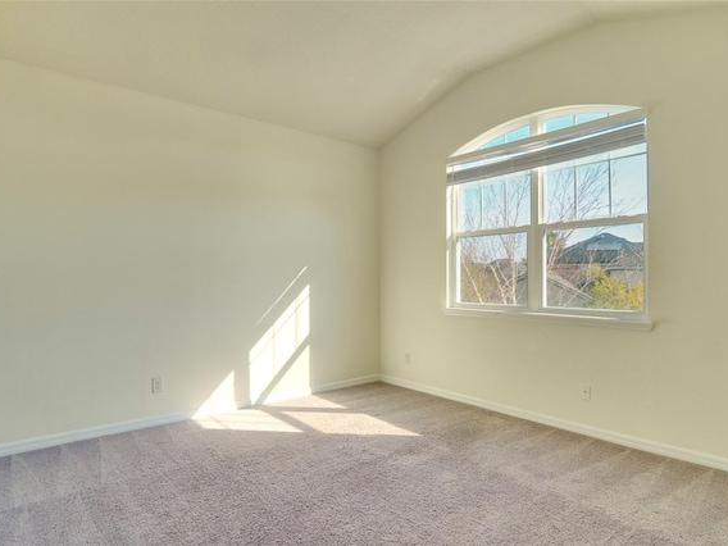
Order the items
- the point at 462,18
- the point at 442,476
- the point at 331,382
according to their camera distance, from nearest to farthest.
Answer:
1. the point at 442,476
2. the point at 462,18
3. the point at 331,382

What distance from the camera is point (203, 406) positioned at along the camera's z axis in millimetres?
3499

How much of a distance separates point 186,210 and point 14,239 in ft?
3.49

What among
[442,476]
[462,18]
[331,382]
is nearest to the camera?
[442,476]

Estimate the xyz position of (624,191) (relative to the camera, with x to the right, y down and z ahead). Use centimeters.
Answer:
(177, -55, 292)

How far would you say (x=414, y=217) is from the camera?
4.30 m

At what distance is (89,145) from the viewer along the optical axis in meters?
3.01

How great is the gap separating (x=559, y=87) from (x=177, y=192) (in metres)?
2.97

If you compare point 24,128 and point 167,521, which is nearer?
point 167,521

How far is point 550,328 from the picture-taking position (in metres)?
3.25

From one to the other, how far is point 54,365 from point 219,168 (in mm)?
1821

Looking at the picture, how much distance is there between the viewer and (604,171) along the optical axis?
302 centimetres

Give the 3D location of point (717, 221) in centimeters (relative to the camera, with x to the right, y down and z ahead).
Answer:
(205, -30, 248)

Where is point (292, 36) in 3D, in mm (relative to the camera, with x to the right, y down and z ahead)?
(-471, -1572, 2907)

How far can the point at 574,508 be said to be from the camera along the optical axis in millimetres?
2076

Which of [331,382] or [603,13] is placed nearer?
[603,13]

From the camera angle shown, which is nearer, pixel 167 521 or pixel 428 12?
pixel 167 521

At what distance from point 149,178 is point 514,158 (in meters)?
2.81

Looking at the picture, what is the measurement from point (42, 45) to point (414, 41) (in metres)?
2.36

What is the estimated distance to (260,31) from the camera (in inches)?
111

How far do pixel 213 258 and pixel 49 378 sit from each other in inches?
52.5

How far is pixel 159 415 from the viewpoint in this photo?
3284 mm

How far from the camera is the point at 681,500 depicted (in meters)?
2.14
